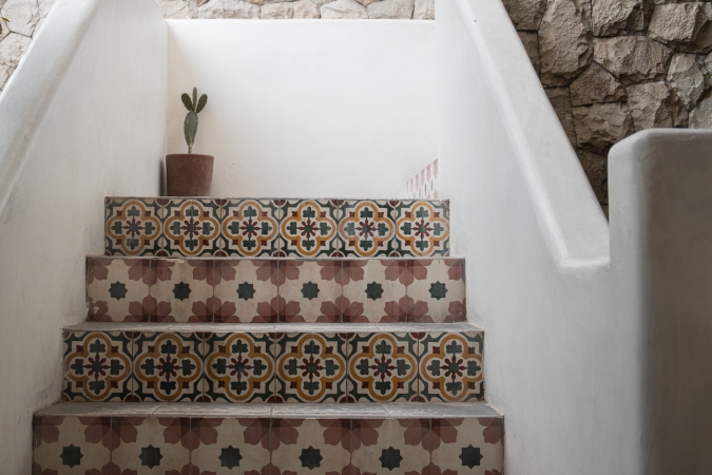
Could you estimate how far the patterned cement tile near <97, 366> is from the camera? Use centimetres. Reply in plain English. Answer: The z-distance from the camera to the patterned cement tile near <97, 366> is 219 centimetres.
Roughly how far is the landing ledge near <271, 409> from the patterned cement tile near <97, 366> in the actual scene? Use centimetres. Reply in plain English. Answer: The straight-line distance between the landing ledge near <271, 409> and the patterned cement tile near <97, 366> is 49 centimetres.
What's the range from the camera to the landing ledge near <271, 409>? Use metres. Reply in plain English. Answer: In this image, the depth of the landing ledge near <271, 409> is roughly 2.13 metres.
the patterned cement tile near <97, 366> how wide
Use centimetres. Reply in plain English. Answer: To fit around the patterned cement tile near <97, 366>, the fingers should spread 19 centimetres.
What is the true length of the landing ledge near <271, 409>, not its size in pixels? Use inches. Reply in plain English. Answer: At its longest, the landing ledge near <271, 409> measures roughly 48 inches.
